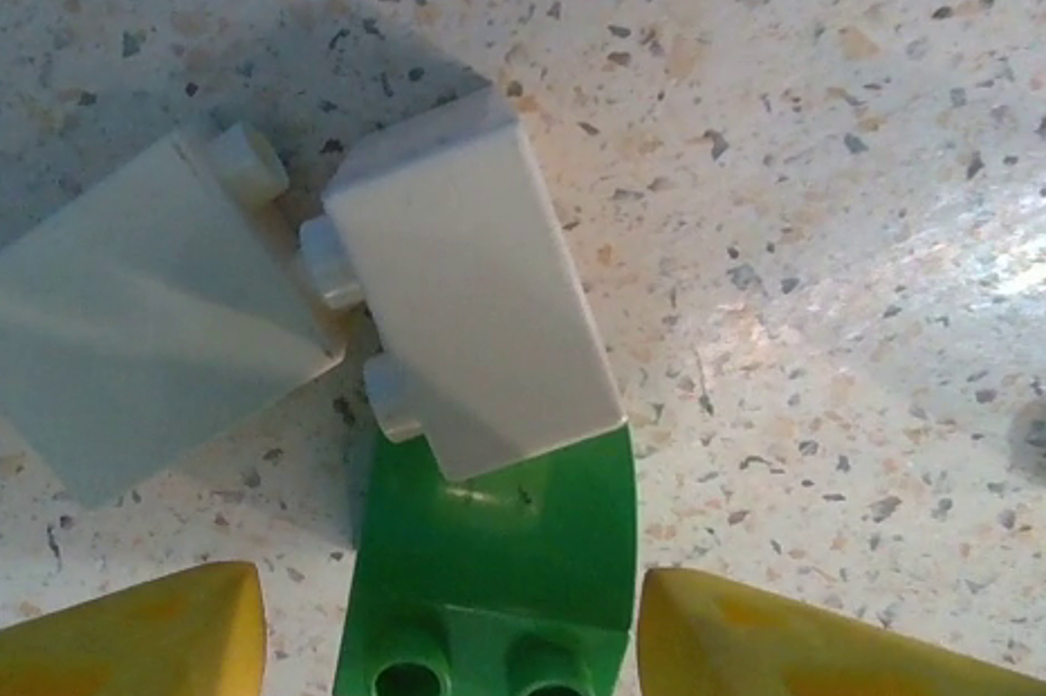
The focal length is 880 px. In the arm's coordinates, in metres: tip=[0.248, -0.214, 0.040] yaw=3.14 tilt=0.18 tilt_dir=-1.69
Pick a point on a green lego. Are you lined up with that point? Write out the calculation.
Green lego: pixel (494, 593)
Where the gripper would land: (449, 604)
Error right in the picture ≈ 0.005 m
Error up in the picture ≈ 0.000 m
Picture right, in the arm's axes = (cos(yaw), sin(yaw)) = (cos(3.14), sin(3.14)) = (-1.000, 0.002)
Picture up, in the arm's axes = (-sin(yaw), cos(yaw)) = (-0.002, -1.000)
Move = error right × picture right + error up × picture up = 0.005 × (-1.000, 0.002) + 0.000 × (-0.002, -1.000) = (-0.005, 0.000) m
New position = tip + move = (0.248, -0.214) + (-0.005, 0.000) = (0.243, -0.214) m
Distance to move = √((-0.005)² + 0.000²) = 0.005 m
Lined up (within 0.02 m)? 0.005 < 0.02, so yes
